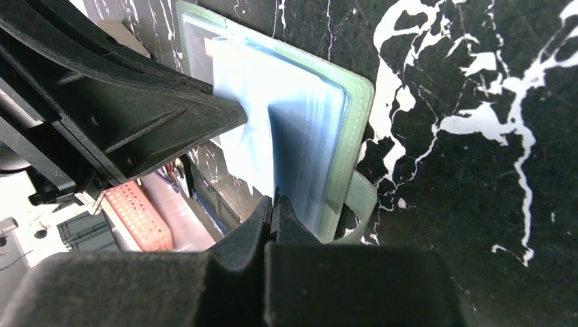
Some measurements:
Work out how far the spot at pixel (254, 136) is from the camera's viewpoint. [cm] -> 18.0 centimetres
If you measured from the camera, would the spot at pixel (35, 49) or the spot at pixel (424, 92) be closer? -> the spot at pixel (424, 92)
Can you tell if the spot at pixel (482, 274) is more than 8 centimetres away from the camera? -> yes
Camera-to-spot at pixel (350, 131) range (cm)? -> 12.7 centimetres
Give the depth of the spot at pixel (116, 216) relative to the camera. [cm] -> 73.7 centimetres
What depth does the camera see the spot at pixel (394, 48) at (cm)? -> 9.8 centimetres
What's the length of the vector from the spot at pixel (394, 48) to the spot at pixel (35, 49) (cm)? -> 14.6 centimetres
